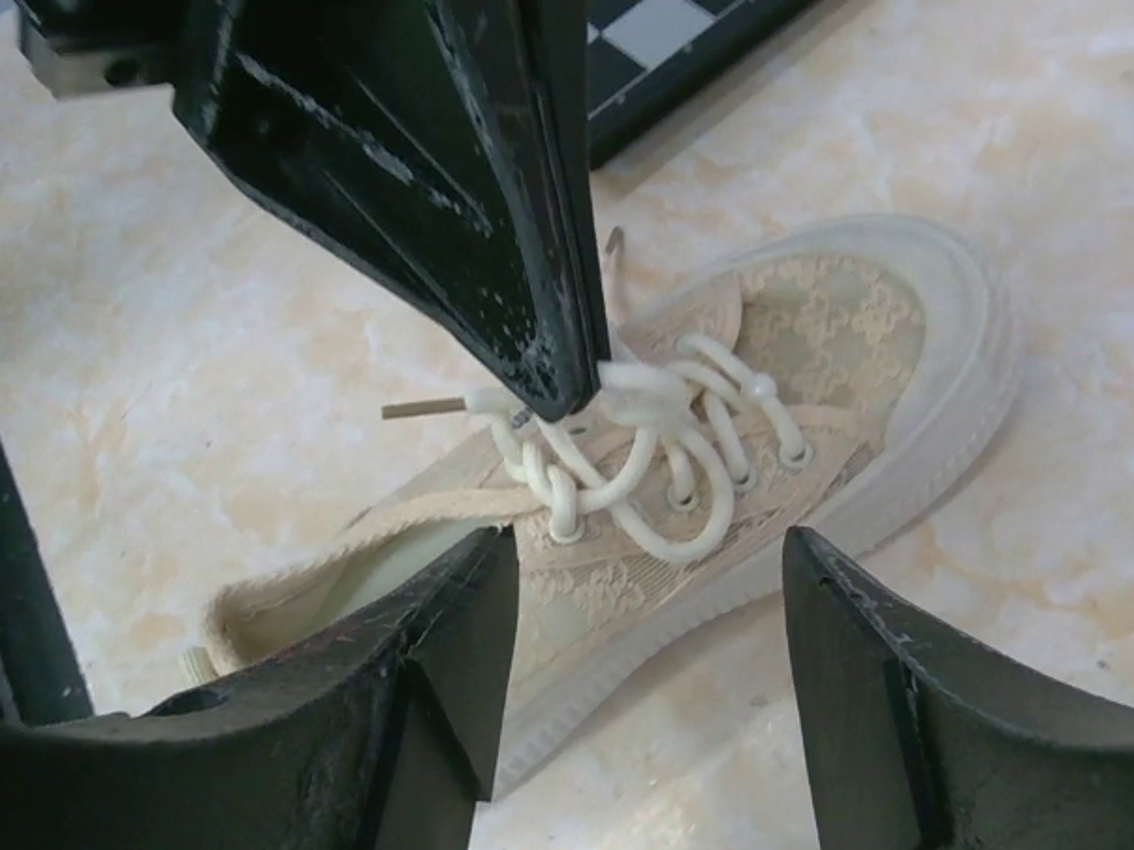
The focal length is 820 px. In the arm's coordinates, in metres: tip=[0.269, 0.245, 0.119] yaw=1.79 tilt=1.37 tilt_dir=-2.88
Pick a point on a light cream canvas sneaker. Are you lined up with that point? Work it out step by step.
Light cream canvas sneaker: pixel (802, 407)
Spot straight below the gripper: (728, 673)
Gap right in the picture: about 0.029 m
Gap up in the picture: about 0.058 m
Picture right, in the arm's axes = (cos(yaw), sin(yaw)) = (cos(1.79), sin(1.79)) = (-0.217, 0.976)
Picture up, in the arm's axes = (-sin(yaw), cos(yaw)) = (-0.976, -0.217)
Move = gap right * picture right + gap up * picture up = 0.029 * (-0.217, 0.976) + 0.058 * (-0.976, -0.217) = (-0.063, 0.016) m
Goal = tip + move = (0.269, 0.245) + (-0.063, 0.016) = (0.206, 0.261) m
Distance to move = sqrt((-0.063)^2 + 0.016^2) = 0.065 m
Lined up (within 0.02 m)? 0.065 >= 0.02, so no
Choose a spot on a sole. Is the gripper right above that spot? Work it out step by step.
Sole: pixel (939, 439)
Spot straight below the gripper: (728, 673)
Gap right in the picture: about 0.066 m
Gap up in the picture: about 0.052 m
Picture right, in the arm's axes = (cos(yaw), sin(yaw)) = (cos(1.79), sin(1.79)) = (-0.217, 0.976)
Picture up, in the arm's axes = (-sin(yaw), cos(yaw)) = (-0.976, -0.217)
Move = gap right * picture right + gap up * picture up = 0.066 * (-0.217, 0.976) + 0.052 * (-0.976, -0.217) = (-0.065, 0.053) m
Goal = tip + move = (0.269, 0.245) + (-0.065, 0.053) = (0.204, 0.298) m
Distance to move = sqrt((-0.065)^2 + 0.053^2) = 0.084 m
Lined up (within 0.02 m)? 0.084 >= 0.02, so no
